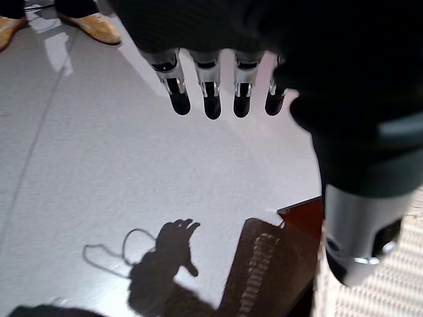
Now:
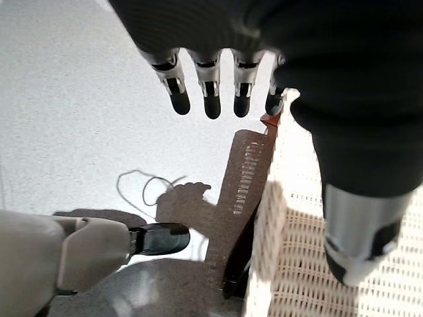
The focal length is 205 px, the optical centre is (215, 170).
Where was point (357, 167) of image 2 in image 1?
on the gripper
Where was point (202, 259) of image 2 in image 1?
out of view
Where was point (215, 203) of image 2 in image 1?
[216, 307]
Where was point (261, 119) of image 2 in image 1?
[278, 212]
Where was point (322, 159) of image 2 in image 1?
on the gripper
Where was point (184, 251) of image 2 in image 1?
out of view
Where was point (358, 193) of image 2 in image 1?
on the gripper
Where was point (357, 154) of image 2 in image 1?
on the gripper
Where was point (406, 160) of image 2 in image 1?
on the gripper
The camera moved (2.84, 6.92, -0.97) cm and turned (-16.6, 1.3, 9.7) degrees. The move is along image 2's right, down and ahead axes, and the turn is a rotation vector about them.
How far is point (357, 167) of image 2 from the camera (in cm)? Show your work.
Match in image 1: it moves with the camera, so can't triangulate
Estimated depth ~ 6.0 cm
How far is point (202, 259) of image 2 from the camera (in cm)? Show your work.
Match in image 1: out of view, so can't triangulate
Estimated depth ~ 48.6 cm
